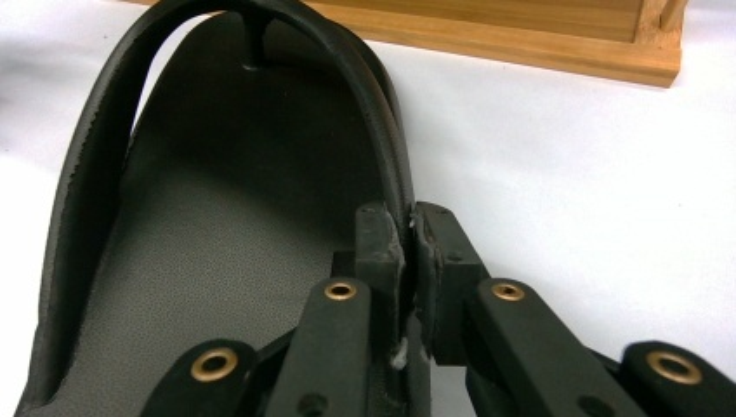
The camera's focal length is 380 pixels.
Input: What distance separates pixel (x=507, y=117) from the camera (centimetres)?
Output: about 18.5 cm
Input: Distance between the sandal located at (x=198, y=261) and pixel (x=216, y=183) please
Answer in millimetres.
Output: about 34 mm
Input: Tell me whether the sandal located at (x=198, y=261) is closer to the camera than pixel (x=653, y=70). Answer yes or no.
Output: yes
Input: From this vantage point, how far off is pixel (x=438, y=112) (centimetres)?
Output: about 19.4 cm
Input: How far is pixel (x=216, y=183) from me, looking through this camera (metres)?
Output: about 0.149 m
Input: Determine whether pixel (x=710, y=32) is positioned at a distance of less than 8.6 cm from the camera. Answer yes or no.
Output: no
